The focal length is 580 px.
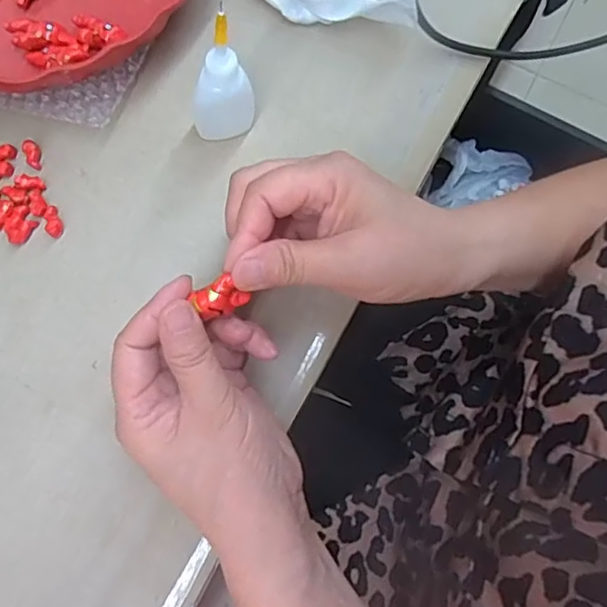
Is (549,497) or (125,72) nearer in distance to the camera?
(549,497)

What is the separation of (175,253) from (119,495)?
12.7 centimetres

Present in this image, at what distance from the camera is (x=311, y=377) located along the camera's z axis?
1.032ft

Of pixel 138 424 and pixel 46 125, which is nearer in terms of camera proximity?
pixel 138 424

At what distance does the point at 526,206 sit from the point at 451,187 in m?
0.81

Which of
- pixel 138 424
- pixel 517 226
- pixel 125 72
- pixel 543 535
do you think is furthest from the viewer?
pixel 125 72

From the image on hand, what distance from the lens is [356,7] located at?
339 mm

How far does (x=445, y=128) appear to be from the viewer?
0.35 m

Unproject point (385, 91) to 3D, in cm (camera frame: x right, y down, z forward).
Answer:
(5.0, -13.2, 35.3)

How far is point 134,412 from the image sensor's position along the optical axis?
249mm

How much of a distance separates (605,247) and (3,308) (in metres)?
0.29

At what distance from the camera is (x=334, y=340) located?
319 mm

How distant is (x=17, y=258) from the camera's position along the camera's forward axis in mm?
307

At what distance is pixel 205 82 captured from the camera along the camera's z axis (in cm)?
28.4

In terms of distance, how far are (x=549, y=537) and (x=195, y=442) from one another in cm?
13.3

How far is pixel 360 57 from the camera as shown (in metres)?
0.35

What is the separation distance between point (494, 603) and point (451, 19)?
0.35 m

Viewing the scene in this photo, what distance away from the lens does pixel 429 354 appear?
0.45 m

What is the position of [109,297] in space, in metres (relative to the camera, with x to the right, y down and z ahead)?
(-0.107, -0.004, 0.308)

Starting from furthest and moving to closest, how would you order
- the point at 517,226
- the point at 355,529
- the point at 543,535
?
the point at 355,529 > the point at 517,226 > the point at 543,535

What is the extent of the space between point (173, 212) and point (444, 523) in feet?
0.71

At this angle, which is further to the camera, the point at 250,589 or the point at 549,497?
the point at 250,589

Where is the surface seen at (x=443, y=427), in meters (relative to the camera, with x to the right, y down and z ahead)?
(0.076, 0.068, 0.342)
